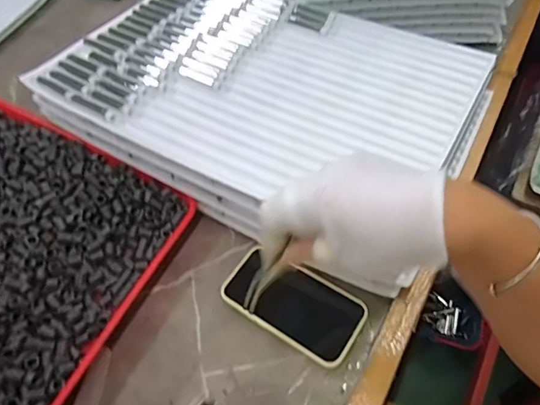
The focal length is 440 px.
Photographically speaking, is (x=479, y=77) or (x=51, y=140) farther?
(x=51, y=140)

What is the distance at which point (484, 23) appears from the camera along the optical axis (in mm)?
651

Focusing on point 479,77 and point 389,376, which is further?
point 479,77

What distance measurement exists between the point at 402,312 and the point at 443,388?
2.622 feet

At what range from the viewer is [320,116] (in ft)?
1.643

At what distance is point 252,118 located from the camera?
1.676ft

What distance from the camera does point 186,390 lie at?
17.57 inches

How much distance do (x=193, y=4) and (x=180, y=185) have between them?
0.293 meters

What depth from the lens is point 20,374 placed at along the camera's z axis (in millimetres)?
440

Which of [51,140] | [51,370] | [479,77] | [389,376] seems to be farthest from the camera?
[51,140]

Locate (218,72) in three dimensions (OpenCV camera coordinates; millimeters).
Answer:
(-62, -163, 553)

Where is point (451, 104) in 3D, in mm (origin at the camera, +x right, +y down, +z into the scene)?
(213, -114, 492)

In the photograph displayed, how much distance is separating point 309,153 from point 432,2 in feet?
1.158

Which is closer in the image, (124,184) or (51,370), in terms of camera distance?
(51,370)

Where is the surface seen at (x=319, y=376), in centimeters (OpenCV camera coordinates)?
(5.0, 17.2, 43.4)

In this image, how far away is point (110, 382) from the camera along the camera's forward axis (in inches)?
18.27

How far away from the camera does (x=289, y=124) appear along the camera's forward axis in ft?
1.638

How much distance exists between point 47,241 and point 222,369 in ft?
0.779

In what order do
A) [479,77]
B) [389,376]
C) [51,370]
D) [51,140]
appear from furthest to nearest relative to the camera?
1. [51,140]
2. [479,77]
3. [51,370]
4. [389,376]

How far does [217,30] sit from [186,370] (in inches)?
17.06

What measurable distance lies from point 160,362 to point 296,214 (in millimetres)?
291

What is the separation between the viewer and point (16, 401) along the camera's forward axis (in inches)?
17.08

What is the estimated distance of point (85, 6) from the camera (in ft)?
2.924
